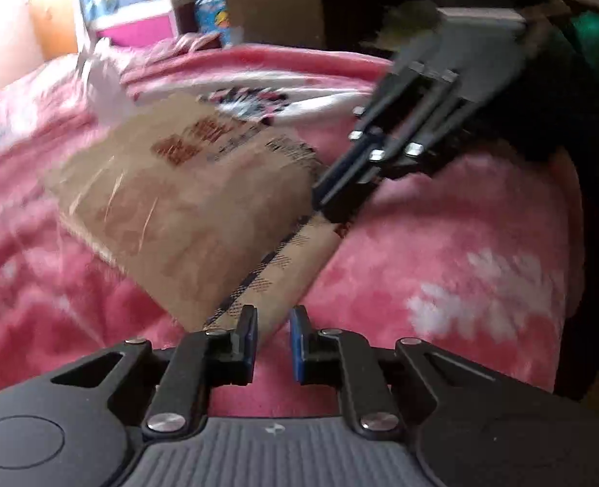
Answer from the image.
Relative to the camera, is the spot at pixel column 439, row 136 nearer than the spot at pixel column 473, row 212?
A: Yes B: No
A
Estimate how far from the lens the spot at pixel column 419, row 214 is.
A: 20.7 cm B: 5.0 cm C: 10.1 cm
A
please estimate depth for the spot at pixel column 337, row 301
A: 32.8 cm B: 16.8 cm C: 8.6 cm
B
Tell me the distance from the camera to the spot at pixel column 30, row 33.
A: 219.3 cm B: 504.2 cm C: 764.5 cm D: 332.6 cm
A
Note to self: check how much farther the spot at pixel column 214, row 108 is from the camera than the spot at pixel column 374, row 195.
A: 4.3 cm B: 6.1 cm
B
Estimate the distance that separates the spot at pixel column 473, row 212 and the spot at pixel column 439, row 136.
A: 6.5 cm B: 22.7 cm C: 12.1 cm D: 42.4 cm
A
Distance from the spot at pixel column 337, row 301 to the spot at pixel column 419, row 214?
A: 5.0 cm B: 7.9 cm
B
